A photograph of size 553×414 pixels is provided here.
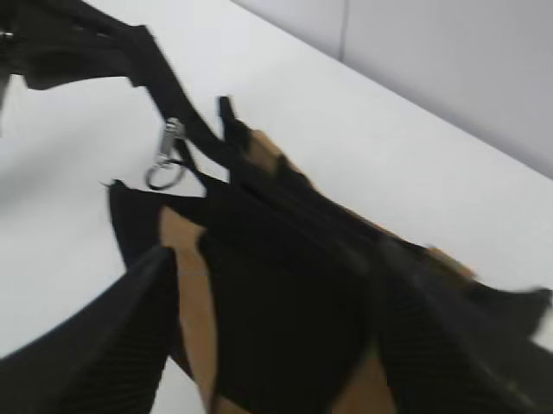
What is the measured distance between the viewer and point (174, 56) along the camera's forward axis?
23.19 inches

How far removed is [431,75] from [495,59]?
8.2 centimetres

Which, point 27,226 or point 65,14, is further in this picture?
point 27,226

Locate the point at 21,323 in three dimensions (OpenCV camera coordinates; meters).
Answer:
(-0.230, 0.118, 0.381)

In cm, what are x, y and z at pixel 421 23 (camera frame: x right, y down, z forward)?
(17.2, -20.3, 51.7)

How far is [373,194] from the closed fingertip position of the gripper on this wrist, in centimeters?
35.9

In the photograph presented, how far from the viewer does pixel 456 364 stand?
0.07 m

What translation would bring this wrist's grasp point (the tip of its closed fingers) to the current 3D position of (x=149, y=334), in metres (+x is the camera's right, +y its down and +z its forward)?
(-0.028, 0.007, -0.026)

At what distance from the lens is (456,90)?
0.53 metres

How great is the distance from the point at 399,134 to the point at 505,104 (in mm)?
123

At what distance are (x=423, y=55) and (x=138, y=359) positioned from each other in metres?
0.54

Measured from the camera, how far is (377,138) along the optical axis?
511 millimetres

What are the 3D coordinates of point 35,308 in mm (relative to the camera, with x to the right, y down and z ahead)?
(-221, 107, 389)

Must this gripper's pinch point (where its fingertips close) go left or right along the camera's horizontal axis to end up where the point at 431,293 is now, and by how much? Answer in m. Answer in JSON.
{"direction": "right", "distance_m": 0.034}

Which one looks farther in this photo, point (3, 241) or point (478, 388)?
point (3, 241)

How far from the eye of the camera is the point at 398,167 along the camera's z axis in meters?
0.48

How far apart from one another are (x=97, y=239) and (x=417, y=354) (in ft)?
1.32

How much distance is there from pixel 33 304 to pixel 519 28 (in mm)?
548

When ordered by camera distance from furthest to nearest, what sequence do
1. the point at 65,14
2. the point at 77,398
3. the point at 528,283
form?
the point at 528,283, the point at 65,14, the point at 77,398

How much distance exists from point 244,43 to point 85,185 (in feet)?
0.98

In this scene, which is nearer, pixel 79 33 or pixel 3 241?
pixel 79 33

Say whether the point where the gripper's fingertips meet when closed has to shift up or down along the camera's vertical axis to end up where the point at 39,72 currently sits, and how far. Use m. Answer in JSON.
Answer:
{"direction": "up", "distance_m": 0.103}

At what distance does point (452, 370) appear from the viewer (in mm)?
72

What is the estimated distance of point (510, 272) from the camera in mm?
415

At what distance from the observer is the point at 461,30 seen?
0.48m

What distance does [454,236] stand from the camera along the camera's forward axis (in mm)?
436

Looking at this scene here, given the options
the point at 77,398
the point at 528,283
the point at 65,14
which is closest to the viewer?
the point at 77,398
